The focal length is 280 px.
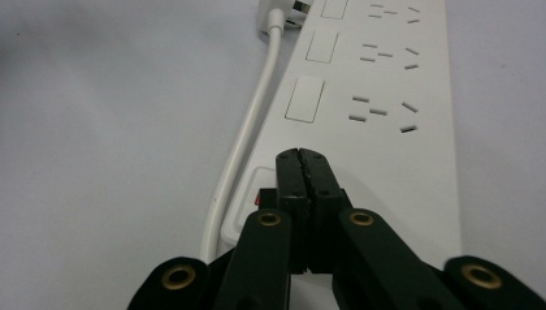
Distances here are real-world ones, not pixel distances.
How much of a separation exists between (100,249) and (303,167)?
0.102 metres

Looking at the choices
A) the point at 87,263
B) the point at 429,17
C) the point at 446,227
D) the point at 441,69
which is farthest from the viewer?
the point at 429,17

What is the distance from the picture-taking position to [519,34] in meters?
0.201

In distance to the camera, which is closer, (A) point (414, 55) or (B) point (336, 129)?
(B) point (336, 129)

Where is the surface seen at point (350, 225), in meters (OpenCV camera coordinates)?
(0.018, 0.017, 0.066)

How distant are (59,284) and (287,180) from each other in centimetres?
11.2

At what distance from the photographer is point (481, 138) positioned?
15.1 cm

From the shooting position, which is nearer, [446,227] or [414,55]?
[446,227]

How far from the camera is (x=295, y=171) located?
0.287ft

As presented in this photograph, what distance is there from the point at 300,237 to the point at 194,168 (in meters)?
0.090

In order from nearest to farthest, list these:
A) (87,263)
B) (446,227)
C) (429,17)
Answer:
(446,227) → (87,263) → (429,17)

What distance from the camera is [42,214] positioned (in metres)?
0.137

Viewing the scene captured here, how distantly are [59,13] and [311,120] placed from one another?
0.835 ft

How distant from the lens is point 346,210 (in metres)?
0.072

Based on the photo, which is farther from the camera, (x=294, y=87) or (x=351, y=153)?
(x=294, y=87)

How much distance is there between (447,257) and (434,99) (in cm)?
7.6

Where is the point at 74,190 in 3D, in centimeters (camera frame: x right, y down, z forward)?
(-10.2, 1.8, 14.4)

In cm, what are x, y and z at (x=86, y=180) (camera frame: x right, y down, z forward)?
(-9.8, 1.3, 14.7)

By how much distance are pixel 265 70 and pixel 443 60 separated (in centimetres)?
9.7

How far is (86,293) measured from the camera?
0.382 ft

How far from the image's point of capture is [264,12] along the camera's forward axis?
0.650 feet

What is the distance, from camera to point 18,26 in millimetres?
233

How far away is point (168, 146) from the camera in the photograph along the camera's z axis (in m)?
0.158
